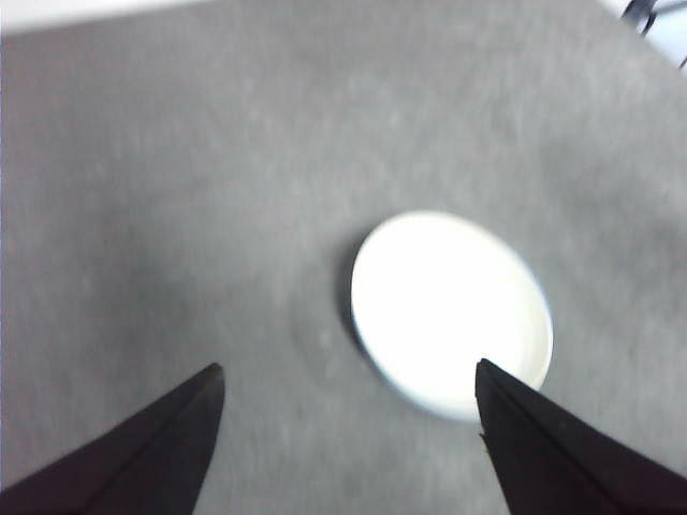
Checking: how far is the tabletop at 162,193 from my camera right now (centimetres)?
=> Roughly 48.1 cm from the viewpoint.
What's the distance between the white plate at 451,311 and the tabletop at 162,193 (centimetres)?
=> Around 30.9 cm, point to point.
I'm wondering how far pixel 415,455 is from pixel 552,467. (in centimetres)
=> ~35.6 cm
Is the white plate at 451,311 located more distant from the camera compared to pixel 671,206? Yes or no?
=> no
